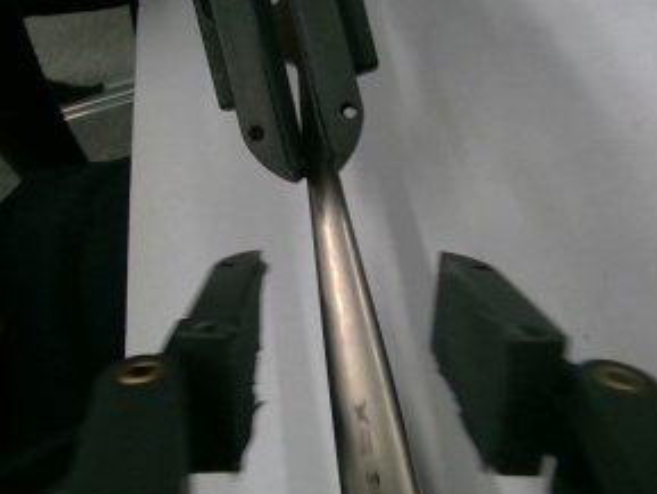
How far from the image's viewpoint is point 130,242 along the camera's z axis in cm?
17.0

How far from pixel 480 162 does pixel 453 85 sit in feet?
0.116

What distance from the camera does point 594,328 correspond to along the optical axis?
13.2 centimetres

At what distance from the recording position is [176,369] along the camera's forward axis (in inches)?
2.67

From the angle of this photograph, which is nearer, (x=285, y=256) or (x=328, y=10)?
(x=328, y=10)

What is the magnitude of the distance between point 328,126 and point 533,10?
13.6cm

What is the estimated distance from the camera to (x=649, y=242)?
0.141 metres

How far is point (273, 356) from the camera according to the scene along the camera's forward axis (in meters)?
0.142

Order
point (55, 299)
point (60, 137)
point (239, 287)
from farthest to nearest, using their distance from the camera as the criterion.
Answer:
point (60, 137), point (55, 299), point (239, 287)

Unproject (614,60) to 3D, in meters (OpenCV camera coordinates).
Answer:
(0.097, -0.064, 0.174)

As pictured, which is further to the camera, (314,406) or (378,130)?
(378,130)

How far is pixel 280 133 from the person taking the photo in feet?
0.343

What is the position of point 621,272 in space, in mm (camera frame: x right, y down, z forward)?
(79, 7, 138)

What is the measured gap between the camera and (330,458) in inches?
4.98

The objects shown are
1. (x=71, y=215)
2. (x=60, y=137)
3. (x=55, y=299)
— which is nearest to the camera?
(x=55, y=299)

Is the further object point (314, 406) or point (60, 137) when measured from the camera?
point (60, 137)

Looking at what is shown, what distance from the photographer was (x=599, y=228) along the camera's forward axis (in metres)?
0.146

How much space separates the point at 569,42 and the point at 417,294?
112mm

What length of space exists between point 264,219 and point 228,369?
0.323 ft

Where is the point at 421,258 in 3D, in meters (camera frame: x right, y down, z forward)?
(0.028, 0.003, 0.150)

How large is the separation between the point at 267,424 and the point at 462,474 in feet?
0.168

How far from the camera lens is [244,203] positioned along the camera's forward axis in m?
0.170

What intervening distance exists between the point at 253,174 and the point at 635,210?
0.120m
